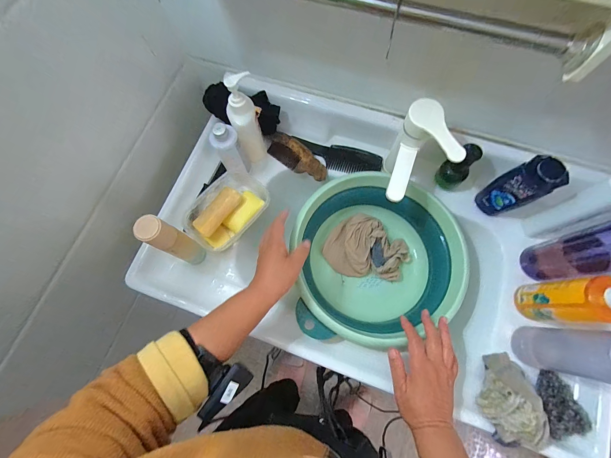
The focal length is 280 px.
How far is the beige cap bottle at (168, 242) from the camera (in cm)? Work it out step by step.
Edges: (135, 221), (205, 256)
True span ≈ 12.6 cm
Span in the image = √((205 - 135)² + (256 - 221)²) = 78 px
Distance = focal length · true span / span in the image = 280 · 12.6 / 78 = 45.2 cm
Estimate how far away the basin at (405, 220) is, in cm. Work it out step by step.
Edges: (291, 244), (466, 244)
True span ≈ 33.9 cm
Span in the image = 466 - 291 = 175 px
Distance = focal length · true span / span in the image = 280 · 33.9 / 175 = 54.2 cm
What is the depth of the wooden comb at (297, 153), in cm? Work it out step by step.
Edges: (268, 136), (326, 178)
True span ≈ 15.2 cm
Span in the image = √((326 - 268)² + (178 - 136)²) = 72 px
Distance = focal length · true span / span in the image = 280 · 15.2 / 72 = 59.1 cm
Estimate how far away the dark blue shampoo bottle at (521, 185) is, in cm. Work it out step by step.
Edges: (478, 208), (563, 164)
True span ≈ 16.2 cm
Span in the image = √((563 - 478)² + (208 - 164)²) = 96 px
Distance = focal length · true span / span in the image = 280 · 16.2 / 96 = 47.2 cm
